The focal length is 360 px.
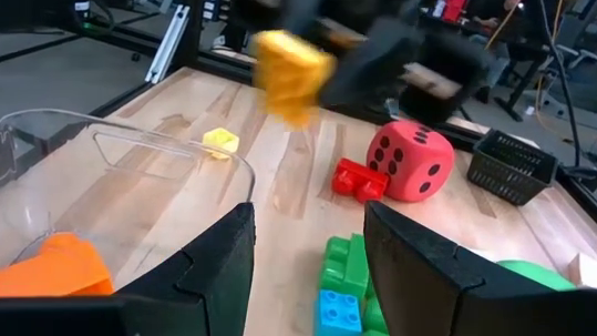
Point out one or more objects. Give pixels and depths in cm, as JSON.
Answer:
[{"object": "green brick", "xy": [345, 260], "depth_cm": 32.6}, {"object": "red brick", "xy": [356, 180], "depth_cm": 44.3}, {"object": "pink-red die", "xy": [411, 163], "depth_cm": 43.3}, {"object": "teal brick", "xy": [336, 316], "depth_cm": 27.9}]

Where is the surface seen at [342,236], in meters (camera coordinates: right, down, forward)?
(0.046, 0.072, 0.388)

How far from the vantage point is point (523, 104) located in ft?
13.44

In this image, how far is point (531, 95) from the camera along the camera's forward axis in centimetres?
413.7

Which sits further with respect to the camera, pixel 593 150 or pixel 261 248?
pixel 593 150

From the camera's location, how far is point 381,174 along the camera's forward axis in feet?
1.49

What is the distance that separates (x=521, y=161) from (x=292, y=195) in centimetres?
45.1

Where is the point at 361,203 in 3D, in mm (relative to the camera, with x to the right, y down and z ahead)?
(76, 43, 448)

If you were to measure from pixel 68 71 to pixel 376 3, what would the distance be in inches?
104.82

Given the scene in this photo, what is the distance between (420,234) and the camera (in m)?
0.08

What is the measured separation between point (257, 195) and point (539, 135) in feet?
12.50

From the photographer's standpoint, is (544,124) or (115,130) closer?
(115,130)

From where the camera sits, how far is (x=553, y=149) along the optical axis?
10.521 ft

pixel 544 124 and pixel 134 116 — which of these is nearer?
pixel 134 116

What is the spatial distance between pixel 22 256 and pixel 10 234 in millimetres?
24

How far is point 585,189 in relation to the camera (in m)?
0.64

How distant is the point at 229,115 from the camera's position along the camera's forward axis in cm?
54.8

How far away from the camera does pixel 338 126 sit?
624mm
